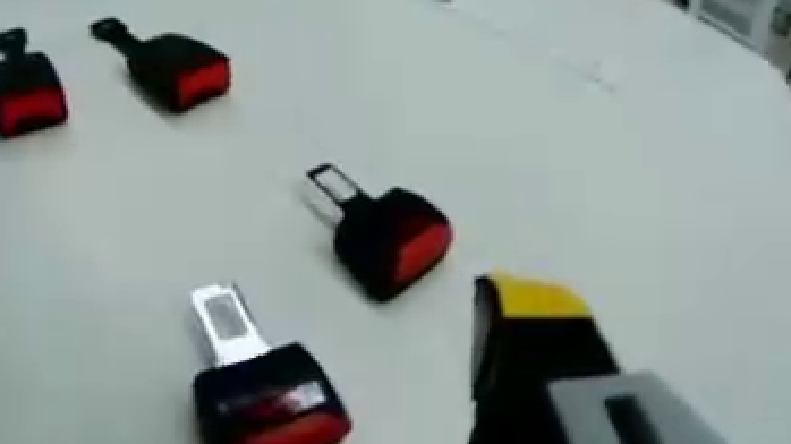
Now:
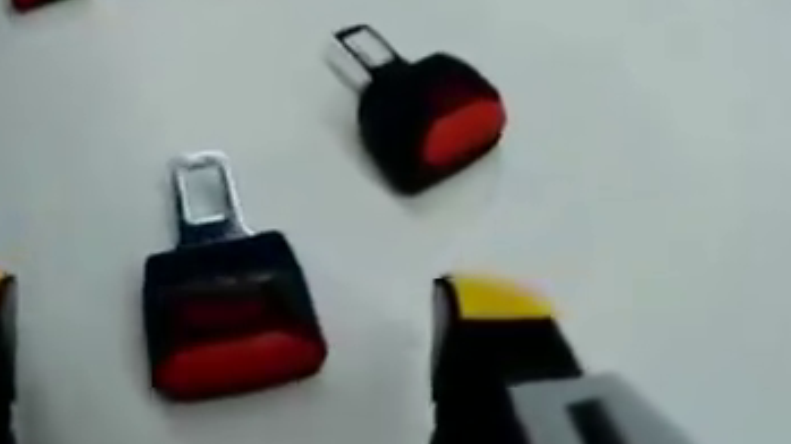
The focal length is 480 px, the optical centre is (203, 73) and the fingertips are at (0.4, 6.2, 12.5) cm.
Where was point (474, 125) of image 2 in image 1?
[431, 246]
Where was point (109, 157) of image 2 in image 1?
[126, 289]
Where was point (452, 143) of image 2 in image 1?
[415, 262]
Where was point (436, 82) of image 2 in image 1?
[398, 214]
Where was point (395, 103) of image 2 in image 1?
[369, 234]
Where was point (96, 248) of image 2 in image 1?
[133, 371]
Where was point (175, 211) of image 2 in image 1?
[202, 336]
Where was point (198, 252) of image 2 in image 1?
[236, 366]
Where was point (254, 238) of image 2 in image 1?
[279, 350]
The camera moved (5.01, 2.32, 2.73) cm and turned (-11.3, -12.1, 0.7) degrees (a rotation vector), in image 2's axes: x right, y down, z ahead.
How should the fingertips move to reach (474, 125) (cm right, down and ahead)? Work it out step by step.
Same point in image 1: (431, 246)
Lens distortion: too large to triangulate
Depth ≈ 15.7 cm
Right of the camera ≈ 10.0 cm
Down from the camera ≈ 2.0 cm
From the fingertips = (right, down, depth) − fingertips = (10.0, 2.0, 15.7) − (0.4, 6.2, 12.5) = (9.6, -4.2, 3.2) cm
Would closing now pinch that exact spot? no
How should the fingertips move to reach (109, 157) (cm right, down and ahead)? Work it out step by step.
Same point in image 1: (126, 289)
Lens distortion: large, but it has little effect on this depth
Corrected for the turn = (126, 289) rotated by (11.3, 12.1, -0.7) degrees = (232, 182)
Shift in x = 232 − 109 = 123 px
Pixels from centre = 232 − 203 = 29 px
Depth = (focal length × move right − pixels from centre × move ahead) ÷ shift = (480 × 5.01 − 29 × 2.73) ÷ 123 = (2404.8 − 79.17) ÷ 123 = 2325.63 ÷ 123 = 18.9 cm
Right of the camera = (x − centre x) × depth ÷ focal length = (109 − 203) × 18.9 ÷ 480 = -3.7 cm
Down from the camera = (y − centre y) × depth ÷ focal length = (157 − 73) × 18.9 ÷ 480 = 3.3 cm
From the fingertips = (right, down, depth) − fingertips = (-3.7, 3.3, 18.9) − (0.4, 6.2, 12.5) = (-4.1, -2.9, 6.4) cm
Would closing now pinch that exact spot? no
